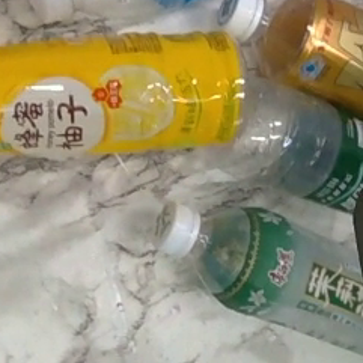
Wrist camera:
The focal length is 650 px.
How far from the camera would you say the yellow bottle at 83,95 is?
[A] 33.5 cm
[B] 62.6 cm
A
Tell me the distance from the camera to the spot at 82,360.
[A] 20.5 cm
[B] 41.0 cm
B
Any idea how far the spot at 82,223 is from the green-tea bottle at 294,279?
[A] 5.7 cm
[B] 13.2 cm
[C] 3.7 cm
[D] 8.6 cm
B
